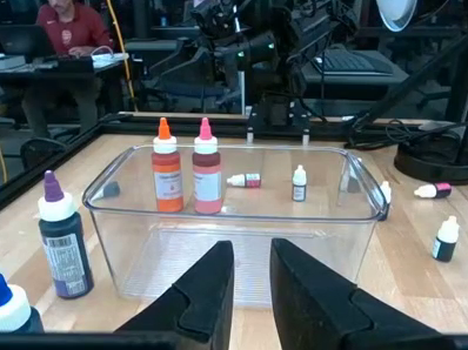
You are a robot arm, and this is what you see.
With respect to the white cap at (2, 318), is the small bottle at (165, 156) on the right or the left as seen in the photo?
right
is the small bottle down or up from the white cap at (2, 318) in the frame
up
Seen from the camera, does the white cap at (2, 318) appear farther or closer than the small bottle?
closer
